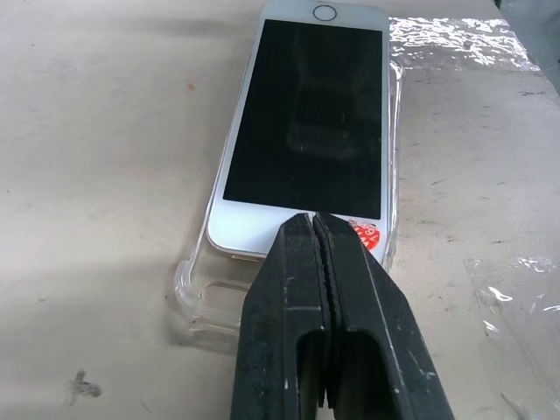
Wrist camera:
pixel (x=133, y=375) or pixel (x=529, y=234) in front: Pixel (x=133, y=375).
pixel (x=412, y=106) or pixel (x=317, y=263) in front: Pixel (x=317, y=263).
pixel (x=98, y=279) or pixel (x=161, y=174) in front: Pixel (x=98, y=279).
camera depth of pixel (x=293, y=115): 0.126m.
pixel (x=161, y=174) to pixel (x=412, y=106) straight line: 0.106m.
